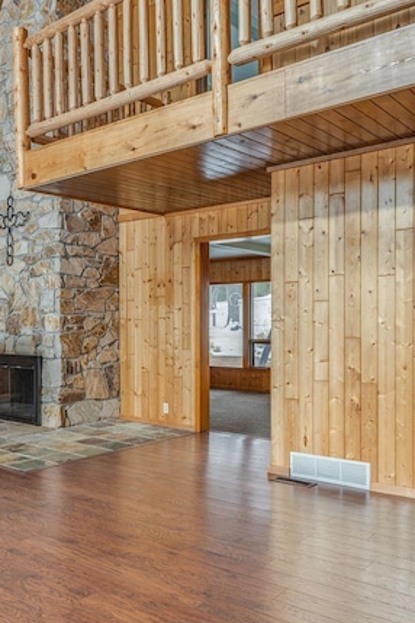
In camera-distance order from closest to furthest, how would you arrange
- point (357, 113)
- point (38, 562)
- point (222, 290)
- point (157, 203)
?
1. point (38, 562)
2. point (357, 113)
3. point (157, 203)
4. point (222, 290)

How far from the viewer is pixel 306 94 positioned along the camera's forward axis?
3.38 metres

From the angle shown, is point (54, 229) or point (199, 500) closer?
point (199, 500)

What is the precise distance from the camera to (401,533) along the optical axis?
3.30m

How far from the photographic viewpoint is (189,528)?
344 cm

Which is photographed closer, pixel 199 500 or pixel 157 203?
pixel 199 500

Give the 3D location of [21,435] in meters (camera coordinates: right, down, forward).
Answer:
(-1.84, 1.25, 6.17)

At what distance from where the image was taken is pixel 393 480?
13.2ft

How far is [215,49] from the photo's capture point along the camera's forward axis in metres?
3.76

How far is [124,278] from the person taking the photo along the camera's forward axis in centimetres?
710

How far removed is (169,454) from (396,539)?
2489 millimetres

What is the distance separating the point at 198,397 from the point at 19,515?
9.63 feet

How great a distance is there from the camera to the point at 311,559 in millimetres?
2953

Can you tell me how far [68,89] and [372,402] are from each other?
122 inches

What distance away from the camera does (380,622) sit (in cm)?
231

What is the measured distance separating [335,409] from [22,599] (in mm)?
2461

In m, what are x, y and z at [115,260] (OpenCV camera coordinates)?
(-1.03, -0.55, 7.10)

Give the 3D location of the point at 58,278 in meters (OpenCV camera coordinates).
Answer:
(-1.52, -0.31, 6.47)

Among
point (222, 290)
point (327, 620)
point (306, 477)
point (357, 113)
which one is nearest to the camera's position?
point (327, 620)

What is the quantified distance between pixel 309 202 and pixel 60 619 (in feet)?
10.4

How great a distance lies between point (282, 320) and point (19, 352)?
11.3ft

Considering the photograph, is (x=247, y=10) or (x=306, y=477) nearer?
(x=247, y=10)

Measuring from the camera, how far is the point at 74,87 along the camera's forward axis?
15.2 feet
